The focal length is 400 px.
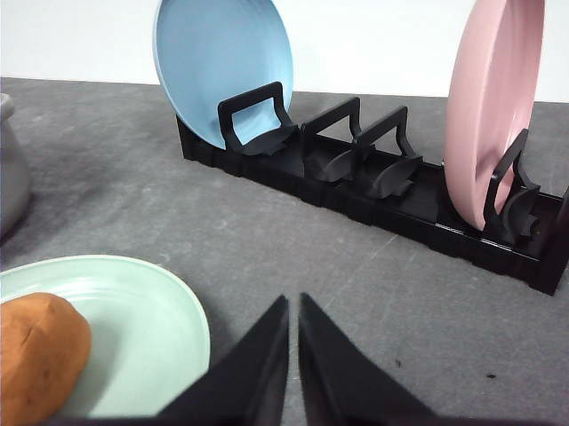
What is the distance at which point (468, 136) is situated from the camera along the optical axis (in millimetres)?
241

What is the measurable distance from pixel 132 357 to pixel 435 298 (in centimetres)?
20.7

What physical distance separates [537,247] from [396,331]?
0.490ft

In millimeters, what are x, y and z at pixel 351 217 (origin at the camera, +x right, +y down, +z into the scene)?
(56, 6, 376)

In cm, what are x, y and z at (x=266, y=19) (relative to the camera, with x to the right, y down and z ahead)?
(-3.2, -23.6, 49.7)

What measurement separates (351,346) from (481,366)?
191 millimetres

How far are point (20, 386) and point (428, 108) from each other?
612 mm

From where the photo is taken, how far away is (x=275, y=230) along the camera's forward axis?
36.5 centimetres

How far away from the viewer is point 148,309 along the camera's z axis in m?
0.274

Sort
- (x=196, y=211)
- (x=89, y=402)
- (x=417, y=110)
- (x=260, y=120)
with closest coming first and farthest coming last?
1. (x=89, y=402)
2. (x=196, y=211)
3. (x=260, y=120)
4. (x=417, y=110)

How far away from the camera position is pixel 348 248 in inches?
13.40

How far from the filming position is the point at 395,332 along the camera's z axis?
265 mm

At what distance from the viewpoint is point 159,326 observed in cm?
26.3

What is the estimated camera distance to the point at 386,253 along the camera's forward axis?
334mm

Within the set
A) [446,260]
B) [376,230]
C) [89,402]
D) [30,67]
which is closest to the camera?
[89,402]

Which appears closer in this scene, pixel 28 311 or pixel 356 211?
pixel 28 311

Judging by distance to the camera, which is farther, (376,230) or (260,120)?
(260,120)

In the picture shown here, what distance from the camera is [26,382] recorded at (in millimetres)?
185

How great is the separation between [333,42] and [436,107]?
0.197 meters

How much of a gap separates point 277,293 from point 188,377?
90 mm

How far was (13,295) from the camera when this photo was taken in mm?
277

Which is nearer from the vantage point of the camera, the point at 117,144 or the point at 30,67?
the point at 117,144

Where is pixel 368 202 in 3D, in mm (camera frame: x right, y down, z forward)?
(68, -8, 360)
